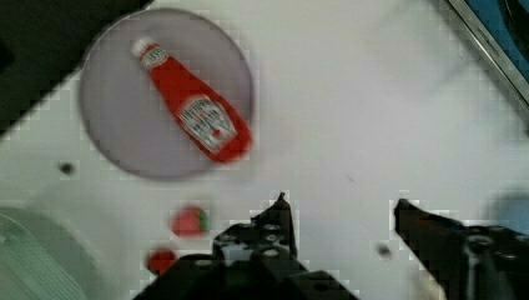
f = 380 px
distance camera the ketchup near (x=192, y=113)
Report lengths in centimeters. 51.9 cm
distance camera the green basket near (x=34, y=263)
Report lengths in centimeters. 54.9 cm
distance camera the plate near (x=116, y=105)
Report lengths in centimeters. 53.4 cm
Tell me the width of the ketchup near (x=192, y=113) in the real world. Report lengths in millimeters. 61 mm
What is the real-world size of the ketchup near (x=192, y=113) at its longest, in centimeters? 21.3 cm
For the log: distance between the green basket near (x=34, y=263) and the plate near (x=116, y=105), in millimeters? 255 mm
